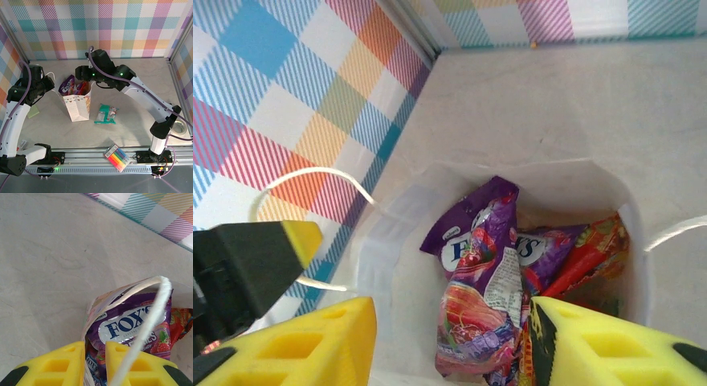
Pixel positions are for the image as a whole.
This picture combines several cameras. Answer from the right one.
sideways offset the red chip bag at column 588, row 258 vs gripper
Report lengths in cm. No need to be exact. Count right as positive.
Answer: 10
What is the Euclidean distance from the gripper fingertips to the purple candy bag at column 486, row 266 in cm? No need to be exact.
Answer: 15
how far till the fingertips are even with the red chip bag at column 588, row 258
Report lengths in cm. No need to be exact.
Answer: 12
